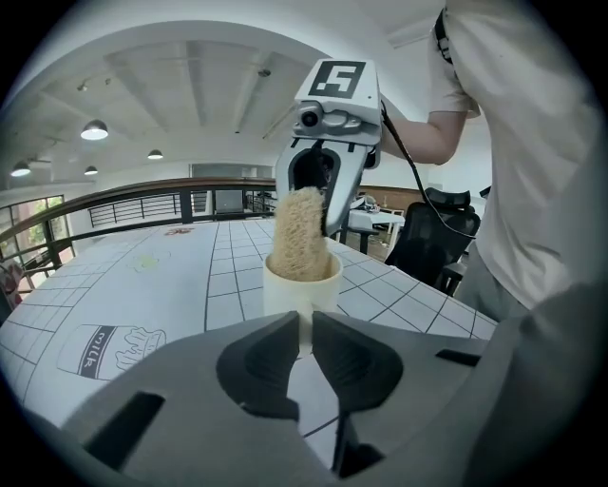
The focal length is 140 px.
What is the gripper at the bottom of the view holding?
A cream-coloured cup
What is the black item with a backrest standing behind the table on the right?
It is an office chair.
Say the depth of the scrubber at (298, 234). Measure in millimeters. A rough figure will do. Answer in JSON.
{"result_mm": 116}
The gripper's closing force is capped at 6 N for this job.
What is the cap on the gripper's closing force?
6 N
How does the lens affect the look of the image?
Fisheye distortion with dark corners
